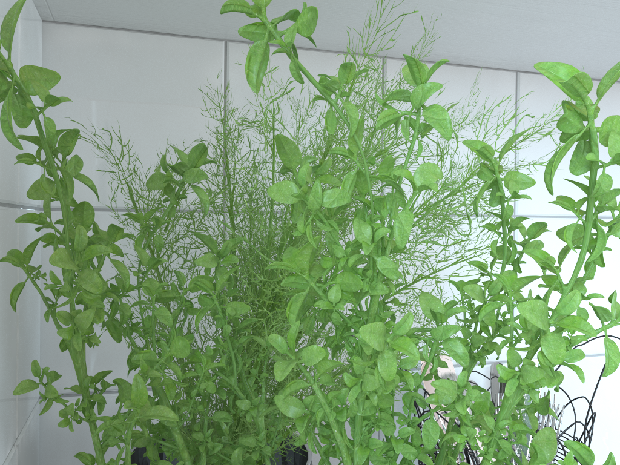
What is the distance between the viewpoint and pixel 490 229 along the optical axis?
203mm

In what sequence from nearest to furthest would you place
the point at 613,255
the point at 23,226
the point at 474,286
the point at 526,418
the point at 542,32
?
the point at 474,286
the point at 23,226
the point at 542,32
the point at 526,418
the point at 613,255

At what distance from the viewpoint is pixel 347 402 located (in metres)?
0.62

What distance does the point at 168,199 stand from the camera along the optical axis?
0.72 ft

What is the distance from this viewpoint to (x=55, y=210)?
535mm

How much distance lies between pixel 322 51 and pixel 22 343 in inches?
16.8

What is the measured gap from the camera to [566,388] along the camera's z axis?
0.71 m

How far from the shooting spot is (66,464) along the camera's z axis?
538mm

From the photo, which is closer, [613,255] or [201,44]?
[201,44]

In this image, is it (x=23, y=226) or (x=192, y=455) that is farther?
(x=23, y=226)

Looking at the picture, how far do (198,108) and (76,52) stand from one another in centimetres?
13

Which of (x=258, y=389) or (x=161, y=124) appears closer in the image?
(x=258, y=389)

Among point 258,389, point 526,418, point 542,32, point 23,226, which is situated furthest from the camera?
point 526,418

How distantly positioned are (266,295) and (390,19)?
305mm

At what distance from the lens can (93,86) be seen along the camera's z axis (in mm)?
541

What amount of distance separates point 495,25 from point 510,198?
0.41 meters

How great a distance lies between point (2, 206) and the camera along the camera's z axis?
383 mm

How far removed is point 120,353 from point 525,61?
572mm

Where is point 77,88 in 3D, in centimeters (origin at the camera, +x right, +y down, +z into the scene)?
(-22, -14, 54)

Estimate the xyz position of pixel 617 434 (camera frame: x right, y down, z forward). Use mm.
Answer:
(445, 286, 737)

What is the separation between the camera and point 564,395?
0.71m

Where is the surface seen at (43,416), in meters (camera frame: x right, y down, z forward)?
(-0.25, 0.19, 0.53)

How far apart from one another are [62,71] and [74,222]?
41 cm
